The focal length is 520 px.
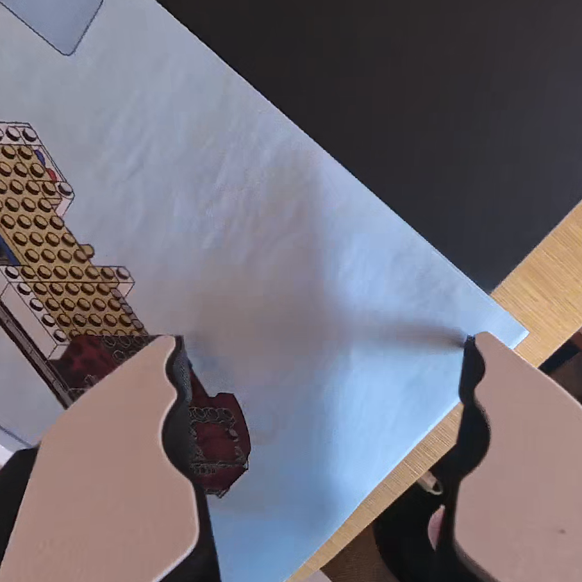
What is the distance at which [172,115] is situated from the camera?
5.43 inches

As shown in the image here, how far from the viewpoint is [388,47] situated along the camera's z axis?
129mm

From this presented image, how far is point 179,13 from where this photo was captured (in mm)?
135

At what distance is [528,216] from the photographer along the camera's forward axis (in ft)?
0.429

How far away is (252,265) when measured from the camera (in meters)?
0.141

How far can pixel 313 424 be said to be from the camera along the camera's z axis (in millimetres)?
146

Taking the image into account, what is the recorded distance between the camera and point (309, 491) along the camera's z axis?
0.150 m
